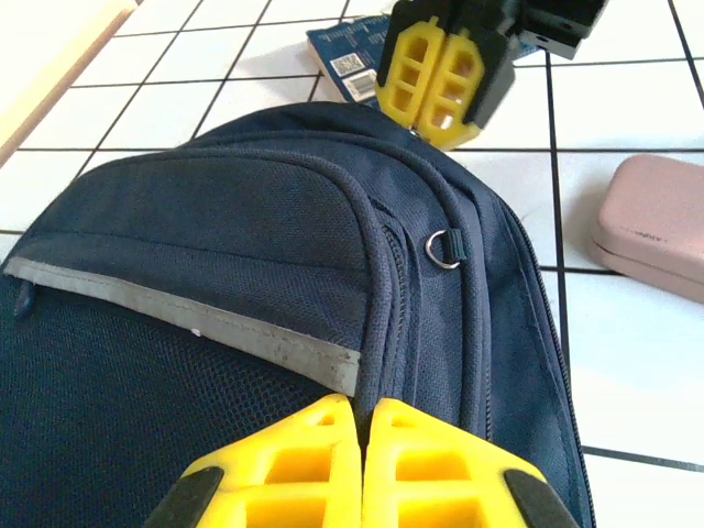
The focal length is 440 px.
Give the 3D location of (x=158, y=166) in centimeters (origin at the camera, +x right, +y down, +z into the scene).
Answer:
(-7.2, -3.8, 16.3)

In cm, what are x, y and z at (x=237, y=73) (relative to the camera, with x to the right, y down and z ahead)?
(-11.4, -19.6, 43.7)

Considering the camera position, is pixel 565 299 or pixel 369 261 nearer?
pixel 369 261

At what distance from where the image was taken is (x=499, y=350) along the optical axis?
15.7 cm

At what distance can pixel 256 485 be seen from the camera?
6.1 centimetres

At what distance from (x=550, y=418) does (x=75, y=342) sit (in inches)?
6.78

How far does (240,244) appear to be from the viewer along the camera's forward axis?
130mm

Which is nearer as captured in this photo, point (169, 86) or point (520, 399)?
point (520, 399)

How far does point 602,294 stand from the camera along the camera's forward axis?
0.792 feet

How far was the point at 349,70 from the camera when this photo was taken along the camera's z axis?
1.252 feet

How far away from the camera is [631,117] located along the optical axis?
0.309 m

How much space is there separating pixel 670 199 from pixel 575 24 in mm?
113

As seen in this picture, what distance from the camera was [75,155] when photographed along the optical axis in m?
0.410

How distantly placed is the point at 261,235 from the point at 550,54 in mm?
352

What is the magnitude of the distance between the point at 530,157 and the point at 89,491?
0.307 metres

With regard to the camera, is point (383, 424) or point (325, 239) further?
point (325, 239)

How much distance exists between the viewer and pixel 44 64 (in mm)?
493
